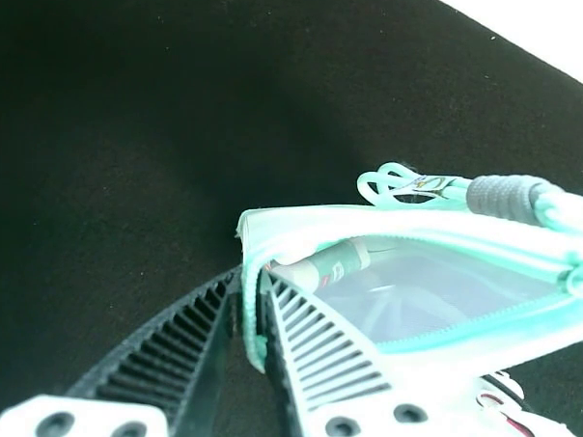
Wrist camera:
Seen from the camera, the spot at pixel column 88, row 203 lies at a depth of 28.1 cm.
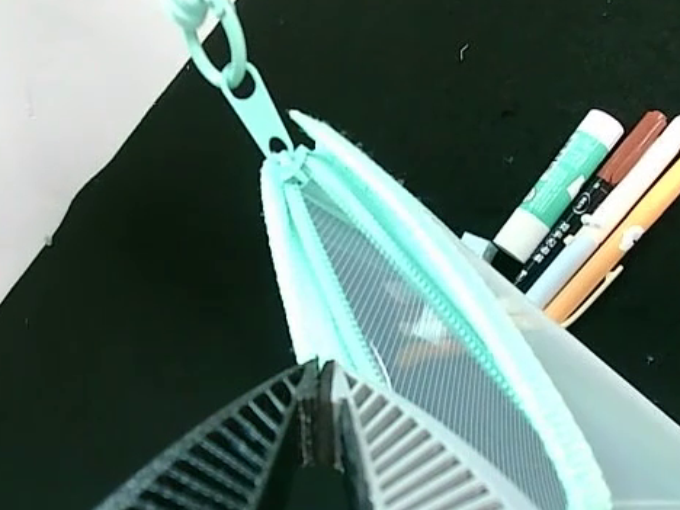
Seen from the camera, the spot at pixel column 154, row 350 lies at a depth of 39.9 cm.
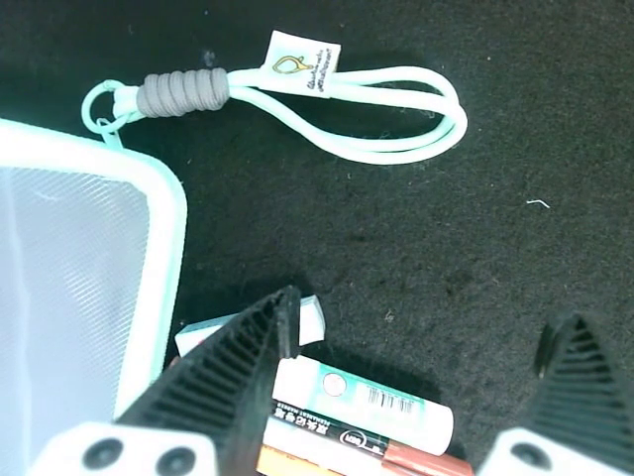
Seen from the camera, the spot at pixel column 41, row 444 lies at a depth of 20.7 cm.
